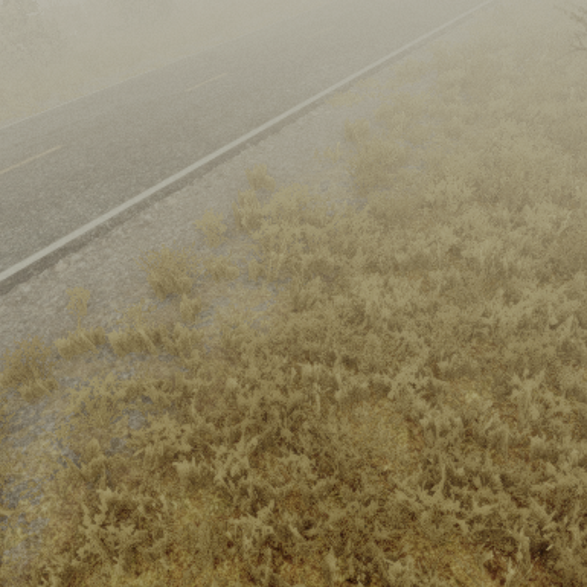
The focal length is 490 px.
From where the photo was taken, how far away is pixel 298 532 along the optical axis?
3.73 m

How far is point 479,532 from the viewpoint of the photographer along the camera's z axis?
13.3ft

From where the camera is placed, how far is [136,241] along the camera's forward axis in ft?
24.5

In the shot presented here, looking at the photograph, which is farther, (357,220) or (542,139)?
(542,139)

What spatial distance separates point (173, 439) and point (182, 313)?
1895mm

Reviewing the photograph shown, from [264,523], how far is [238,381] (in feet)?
5.59

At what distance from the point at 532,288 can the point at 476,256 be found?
2.46 feet

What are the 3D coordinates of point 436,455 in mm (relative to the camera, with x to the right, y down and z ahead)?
(1133, 1317, 4269)

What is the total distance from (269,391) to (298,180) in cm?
514

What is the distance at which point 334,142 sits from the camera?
9950 mm

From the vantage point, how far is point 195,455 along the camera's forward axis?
4609 mm

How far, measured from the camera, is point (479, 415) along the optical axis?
4.97m

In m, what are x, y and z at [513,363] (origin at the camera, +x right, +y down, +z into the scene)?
(1.97, 0.64, 4.87)

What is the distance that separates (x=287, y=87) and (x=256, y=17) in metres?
13.0

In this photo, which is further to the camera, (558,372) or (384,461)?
(558,372)

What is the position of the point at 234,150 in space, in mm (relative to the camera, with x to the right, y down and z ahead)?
(-1257, -2936, 9798)

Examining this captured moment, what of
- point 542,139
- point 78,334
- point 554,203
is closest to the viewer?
point 78,334

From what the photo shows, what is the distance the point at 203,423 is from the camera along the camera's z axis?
15.3 feet

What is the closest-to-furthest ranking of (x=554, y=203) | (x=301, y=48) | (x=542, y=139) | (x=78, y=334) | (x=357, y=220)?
(x=78, y=334) → (x=357, y=220) → (x=554, y=203) → (x=542, y=139) → (x=301, y=48)

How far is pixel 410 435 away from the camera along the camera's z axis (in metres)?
4.81

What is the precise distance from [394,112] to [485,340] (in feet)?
21.5

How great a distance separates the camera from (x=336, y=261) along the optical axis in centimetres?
668

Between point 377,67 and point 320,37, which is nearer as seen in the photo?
point 377,67
